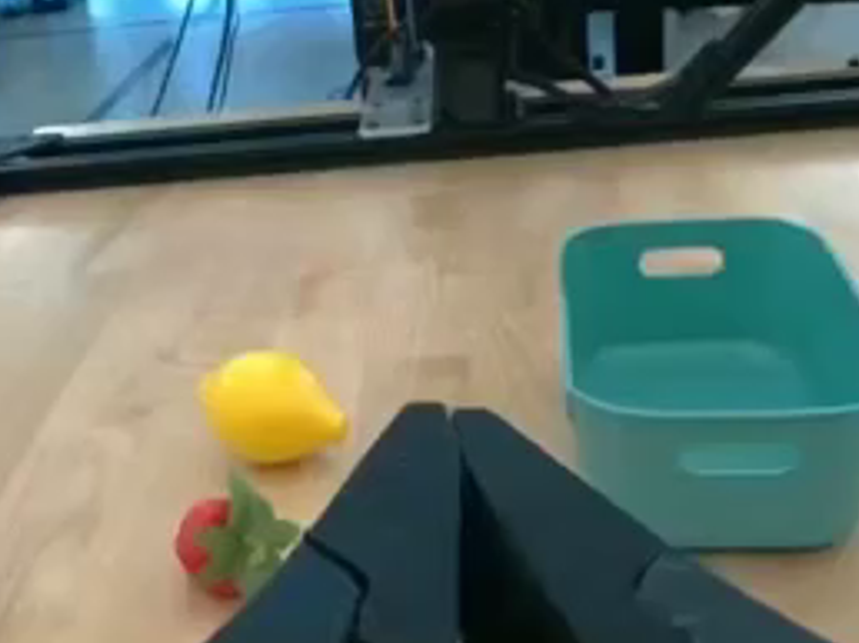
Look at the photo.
For the lemon, is its width over 6 centimetres? Yes or no?
no

Please give distance of the teal tupperware tub at (734, 361) from the lemon at (274, 418). Use centimeters.
19.4

